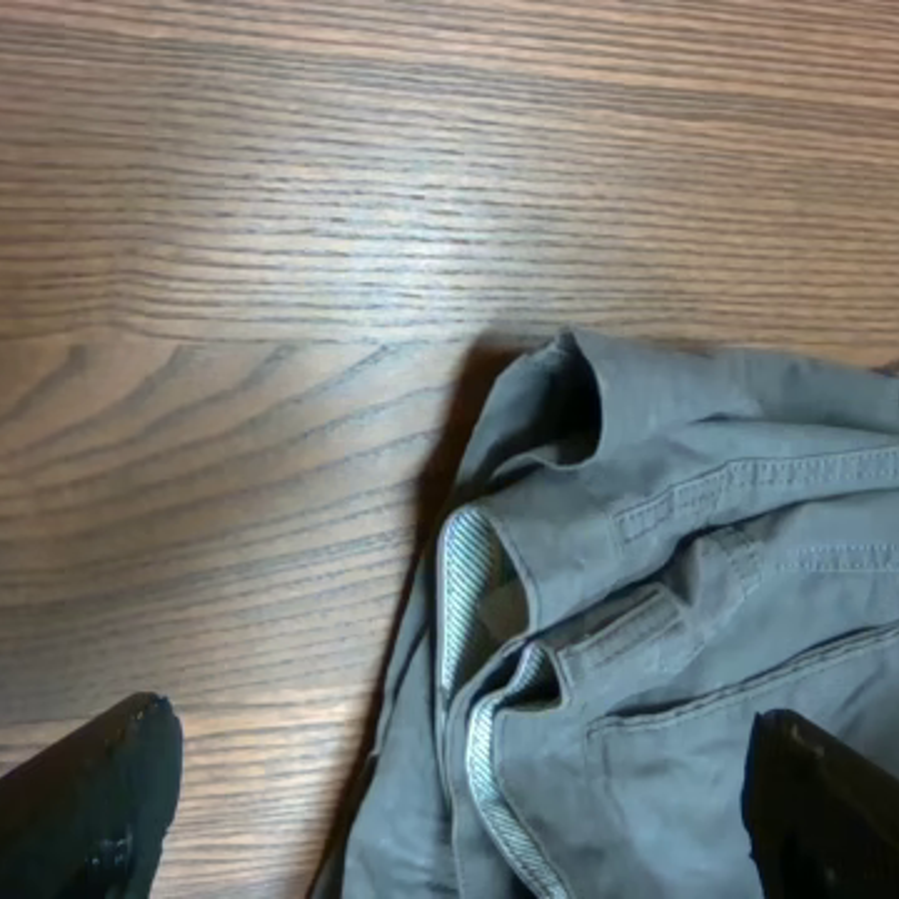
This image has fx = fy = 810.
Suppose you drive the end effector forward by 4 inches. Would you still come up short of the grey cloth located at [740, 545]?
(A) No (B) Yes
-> B
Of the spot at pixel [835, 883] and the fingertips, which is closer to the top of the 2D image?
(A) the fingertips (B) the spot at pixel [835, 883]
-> A
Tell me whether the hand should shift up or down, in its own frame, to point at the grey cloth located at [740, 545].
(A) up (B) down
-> B
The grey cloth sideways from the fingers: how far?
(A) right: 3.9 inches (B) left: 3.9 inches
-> A
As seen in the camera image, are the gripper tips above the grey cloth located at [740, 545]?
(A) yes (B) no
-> B
